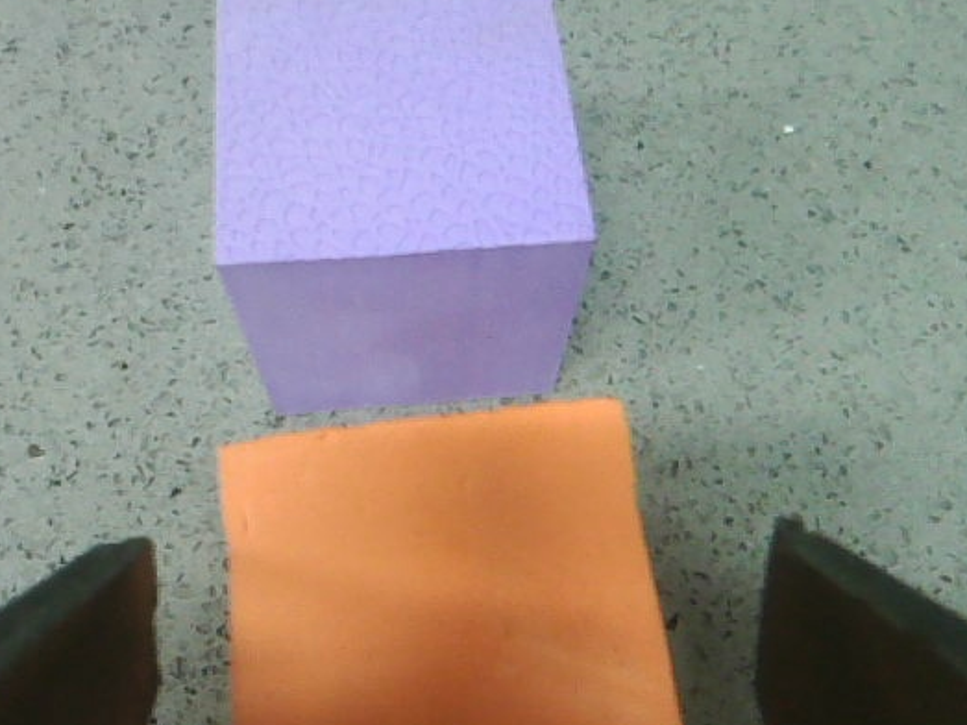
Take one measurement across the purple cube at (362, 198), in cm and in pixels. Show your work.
True size ~ 6.0 cm
Opposite edges: (217, 198), (590, 198)
Size in pixels = 590 - 217 = 373 px
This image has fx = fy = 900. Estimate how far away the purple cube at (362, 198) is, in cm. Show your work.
Distance from the camera = focal length * true size / size in pixels = 900 * 6.0 / 373 = 14.5 cm
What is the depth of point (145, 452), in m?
0.19
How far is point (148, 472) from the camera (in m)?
0.19
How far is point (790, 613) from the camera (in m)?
0.10
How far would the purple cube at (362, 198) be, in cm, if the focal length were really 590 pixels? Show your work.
Distance from the camera = focal length * true size / size in pixels = 590 * 6.0 / 373 = 9.5 cm
